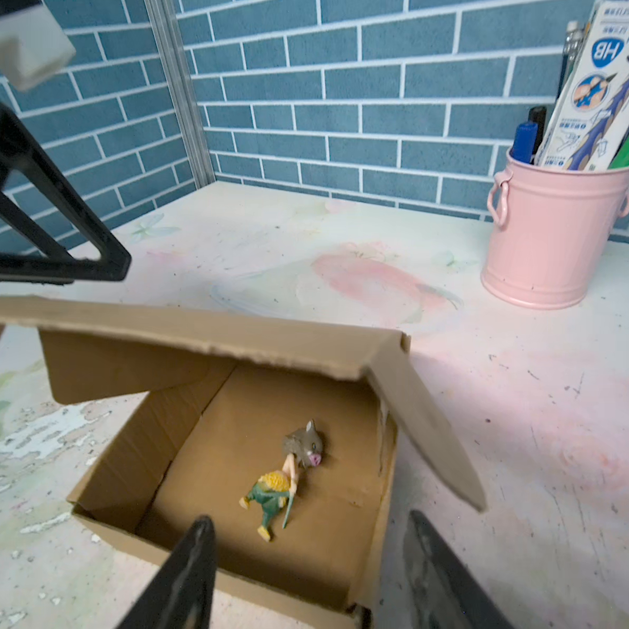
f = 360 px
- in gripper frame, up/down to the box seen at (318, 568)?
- Down by 10.5 centimetres.
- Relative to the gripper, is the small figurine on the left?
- Yes.
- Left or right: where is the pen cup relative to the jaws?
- Right.
